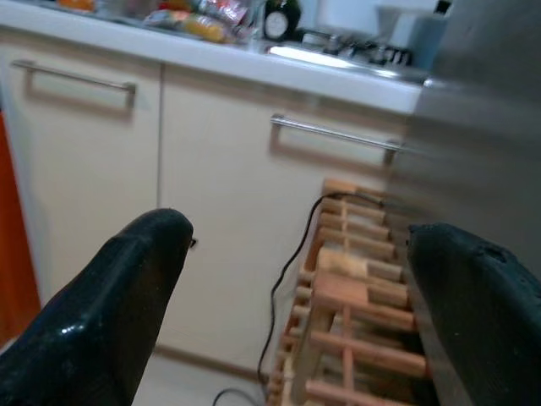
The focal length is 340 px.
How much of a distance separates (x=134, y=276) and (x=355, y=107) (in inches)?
19.34

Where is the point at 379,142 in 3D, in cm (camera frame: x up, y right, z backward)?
(9.0, 16.7, -52.6)

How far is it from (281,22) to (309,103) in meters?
0.49

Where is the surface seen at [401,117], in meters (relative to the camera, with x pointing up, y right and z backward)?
(0.123, 0.193, -0.503)

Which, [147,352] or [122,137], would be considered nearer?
[147,352]

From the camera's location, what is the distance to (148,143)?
61.0cm

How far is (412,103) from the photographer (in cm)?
49.1

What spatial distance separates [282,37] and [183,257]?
0.92 metres

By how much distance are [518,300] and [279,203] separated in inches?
21.48

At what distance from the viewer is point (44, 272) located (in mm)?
834

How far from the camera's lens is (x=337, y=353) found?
0.919 ft

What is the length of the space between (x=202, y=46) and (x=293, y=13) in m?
0.48

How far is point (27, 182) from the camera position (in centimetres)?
71.0

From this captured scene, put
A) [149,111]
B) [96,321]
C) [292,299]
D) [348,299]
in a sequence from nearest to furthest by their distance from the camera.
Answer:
1. [96,321]
2. [348,299]
3. [149,111]
4. [292,299]

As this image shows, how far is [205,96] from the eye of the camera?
21.76 inches

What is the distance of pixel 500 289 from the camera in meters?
0.07

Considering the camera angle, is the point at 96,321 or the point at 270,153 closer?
the point at 96,321

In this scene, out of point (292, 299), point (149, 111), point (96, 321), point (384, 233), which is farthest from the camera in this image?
point (292, 299)

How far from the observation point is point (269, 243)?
647mm

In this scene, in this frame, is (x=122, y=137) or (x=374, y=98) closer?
(x=374, y=98)

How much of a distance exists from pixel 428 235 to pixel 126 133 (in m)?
0.61

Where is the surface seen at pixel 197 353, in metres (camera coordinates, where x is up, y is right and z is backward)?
(-0.385, -0.187, -0.853)

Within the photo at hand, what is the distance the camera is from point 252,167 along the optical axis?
1.934 feet
